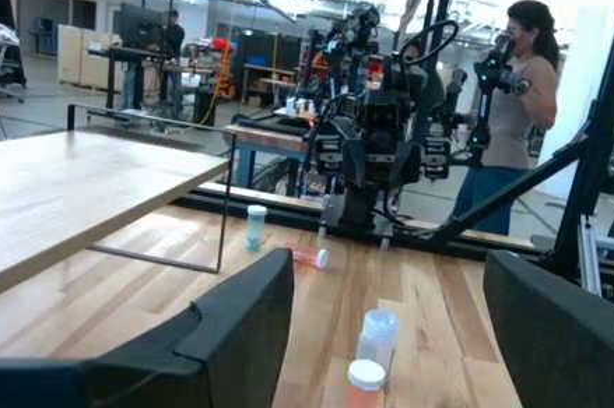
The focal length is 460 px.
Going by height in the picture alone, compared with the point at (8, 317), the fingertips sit higher.
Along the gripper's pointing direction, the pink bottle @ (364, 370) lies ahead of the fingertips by 6.5 in.
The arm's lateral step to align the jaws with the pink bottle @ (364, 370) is 0.2 in to the left.
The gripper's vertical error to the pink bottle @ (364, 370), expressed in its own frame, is 6.9 in down.
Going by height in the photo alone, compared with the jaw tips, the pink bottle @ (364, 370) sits lower.
